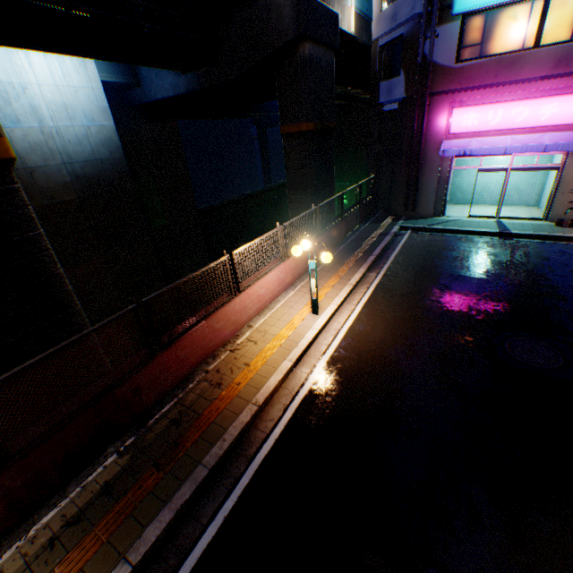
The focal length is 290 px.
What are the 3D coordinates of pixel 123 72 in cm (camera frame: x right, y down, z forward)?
(-829, -1083, 1453)

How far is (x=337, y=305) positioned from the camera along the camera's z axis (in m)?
8.74

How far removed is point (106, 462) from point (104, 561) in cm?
152

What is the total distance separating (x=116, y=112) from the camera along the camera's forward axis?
54.3ft

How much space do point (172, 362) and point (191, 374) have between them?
26.9 inches

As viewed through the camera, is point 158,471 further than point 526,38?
No

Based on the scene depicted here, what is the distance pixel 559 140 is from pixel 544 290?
24.7ft

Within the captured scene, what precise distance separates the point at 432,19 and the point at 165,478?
58.8 ft

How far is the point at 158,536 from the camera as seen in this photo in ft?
13.0

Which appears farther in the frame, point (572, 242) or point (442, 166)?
point (442, 166)

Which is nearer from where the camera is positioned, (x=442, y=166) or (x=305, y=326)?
(x=305, y=326)

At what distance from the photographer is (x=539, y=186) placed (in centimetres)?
1530

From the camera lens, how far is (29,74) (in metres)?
11.6

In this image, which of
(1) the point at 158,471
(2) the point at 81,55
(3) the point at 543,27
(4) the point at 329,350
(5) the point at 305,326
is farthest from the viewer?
(3) the point at 543,27

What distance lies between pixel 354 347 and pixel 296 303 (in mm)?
2504

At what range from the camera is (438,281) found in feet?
32.4

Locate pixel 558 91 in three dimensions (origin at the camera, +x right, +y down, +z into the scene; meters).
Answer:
(11.04, -7.91, 11.64)

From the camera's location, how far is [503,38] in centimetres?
1182

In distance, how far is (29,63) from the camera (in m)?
11.5

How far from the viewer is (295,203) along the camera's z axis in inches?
568

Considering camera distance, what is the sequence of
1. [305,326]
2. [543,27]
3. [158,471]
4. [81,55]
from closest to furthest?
[158,471] < [305,326] < [81,55] < [543,27]

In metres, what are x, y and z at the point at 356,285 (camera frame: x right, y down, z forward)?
(2.48, -0.05, 10.09)

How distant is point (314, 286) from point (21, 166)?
13305mm
